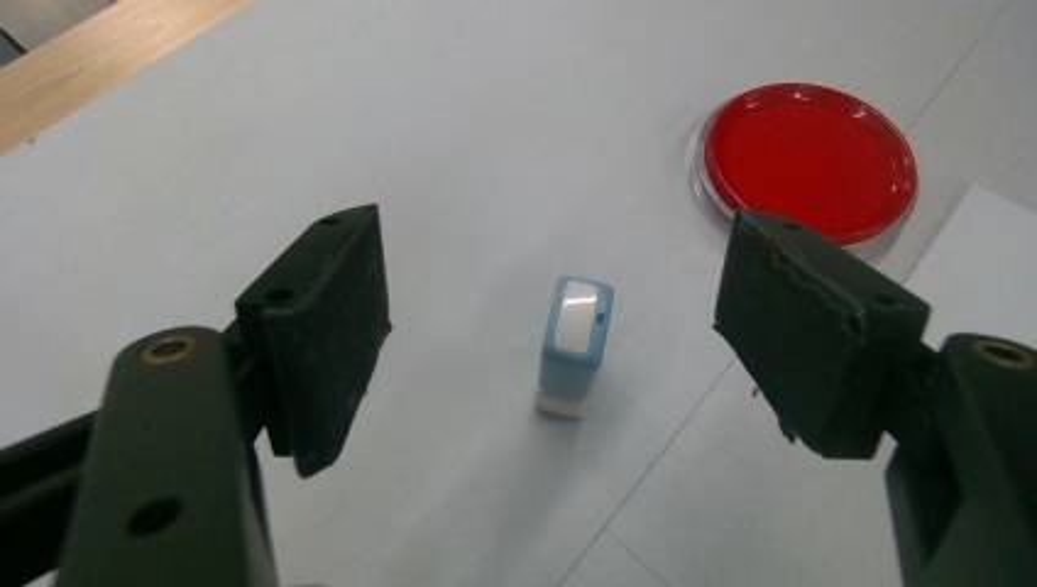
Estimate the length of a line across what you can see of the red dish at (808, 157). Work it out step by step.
Physical size ≈ 7.6 cm
Opposite edges: (706, 134), (915, 185)
Apparent size = √((915 - 706)² + (185 - 134)²) = 215 px
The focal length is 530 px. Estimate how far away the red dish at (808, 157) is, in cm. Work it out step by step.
Distance = focal length · physical size / apparent size = 530 · 7.6 / 215 = 18.7 cm
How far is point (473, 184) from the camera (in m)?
0.217
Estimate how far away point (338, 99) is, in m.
0.241
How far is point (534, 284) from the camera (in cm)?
19.6
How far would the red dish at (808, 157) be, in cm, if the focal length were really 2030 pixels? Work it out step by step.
Distance = focal length · physical size / apparent size = 2030 · 7.6 / 215 = 71.8 cm
